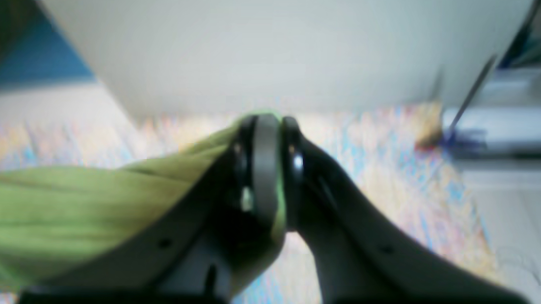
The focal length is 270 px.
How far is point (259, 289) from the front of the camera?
406mm

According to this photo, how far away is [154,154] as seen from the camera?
1.936 ft

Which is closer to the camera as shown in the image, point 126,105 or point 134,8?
point 134,8

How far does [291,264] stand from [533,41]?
2.717 feet

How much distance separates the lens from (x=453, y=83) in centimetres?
53.7

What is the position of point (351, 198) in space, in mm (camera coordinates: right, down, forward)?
(22, 13, 74)

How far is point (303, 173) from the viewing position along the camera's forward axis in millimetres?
92

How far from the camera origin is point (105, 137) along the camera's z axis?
63.7 centimetres

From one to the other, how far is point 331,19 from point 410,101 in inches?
10.37

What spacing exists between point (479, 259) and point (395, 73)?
34.3cm

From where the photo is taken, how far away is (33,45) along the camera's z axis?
949 millimetres

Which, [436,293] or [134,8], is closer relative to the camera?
[436,293]

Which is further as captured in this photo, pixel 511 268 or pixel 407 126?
pixel 407 126

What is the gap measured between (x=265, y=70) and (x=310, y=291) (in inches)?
15.42

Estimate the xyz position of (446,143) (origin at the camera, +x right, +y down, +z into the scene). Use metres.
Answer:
(0.340, -0.016, 0.518)

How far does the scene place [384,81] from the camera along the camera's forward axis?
21.18 inches

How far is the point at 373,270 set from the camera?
0.176ft
